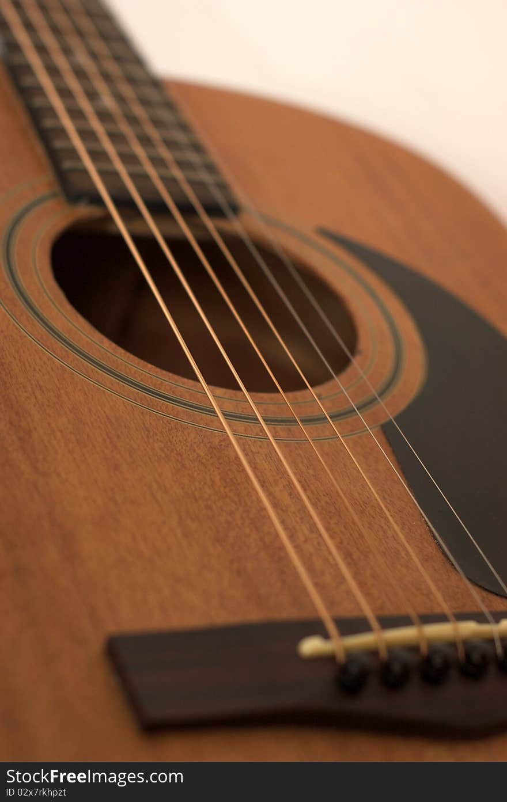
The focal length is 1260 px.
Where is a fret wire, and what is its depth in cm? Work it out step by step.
Pixel: (143, 171)
Edge pixels: (60, 165), (224, 181)
Size in pixels = √((224 - 60)² + (181 - 165)²) = 165 px
True size ≈ 5.2 cm
Depth = focal length × true size / size in pixels = 1260 × 5.2 / 165 = 39.7 cm
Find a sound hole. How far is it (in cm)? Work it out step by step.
Pixel: (153, 335)
Edge pixels: (55, 268), (353, 350)
Size in pixels = √((353 - 55)² + (350 - 268)²) = 309 px
True size ≈ 9.9 cm
Depth = focal length × true size / size in pixels = 1260 × 9.9 / 309 = 40.4 cm
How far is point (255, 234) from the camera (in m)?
0.402
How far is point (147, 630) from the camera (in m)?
0.276
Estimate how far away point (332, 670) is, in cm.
27.7
